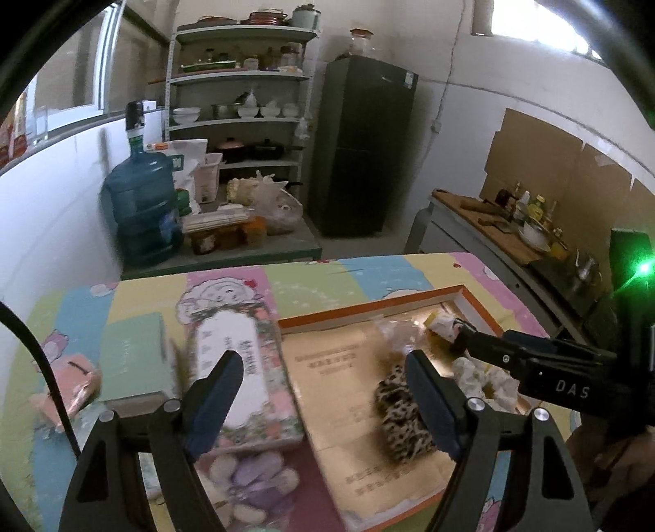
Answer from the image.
The distance from the camera to the spot at (306, 216) comes out to 2.20 m.
From the lens, the spot at (409, 221) is about 2.02 m away.
Given the spot at (469, 234) and the spot at (294, 100), the farther one from the lens is the spot at (294, 100).
Measured from the camera, the spot at (361, 107) is 1.38 m away.
